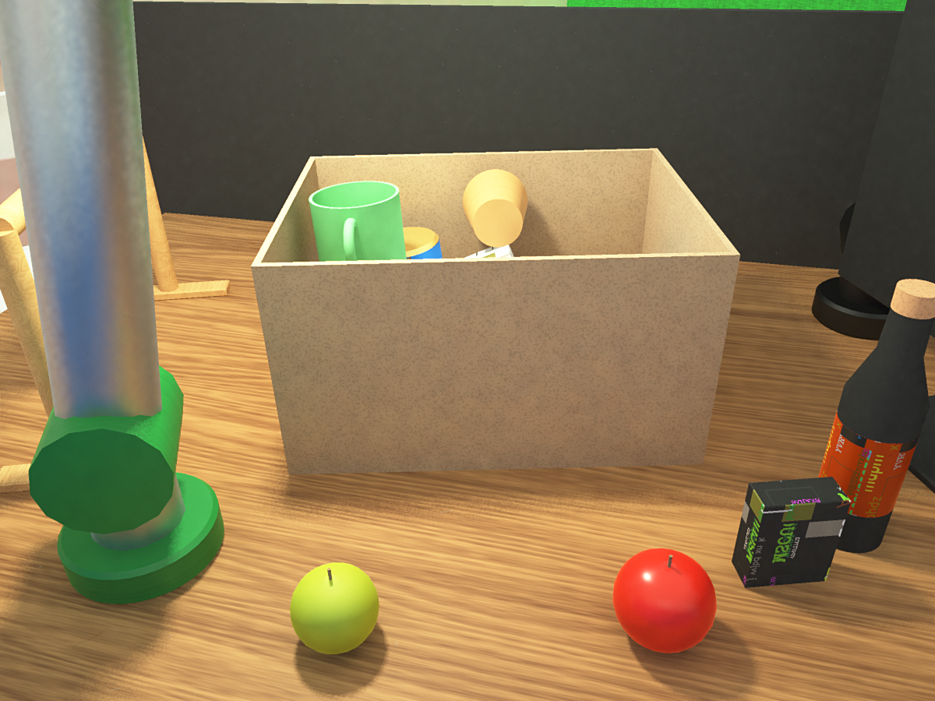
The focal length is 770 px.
how about the bottle seen at (x=882, y=418), is it farther than 56in from the camera No
Between the spot at (x=866, y=471) and the mug seen at (x=358, y=223), which is at greater depth? The mug seen at (x=358, y=223) is further away.
Can you tell how much farther the camera is from the cup seen at (x=495, y=206) than from the spot at (x=388, y=595)? Approximately 7.4in.
How much distance separates the camera from the box seen at (x=789, y=531)? Its depth is about 22.8in.
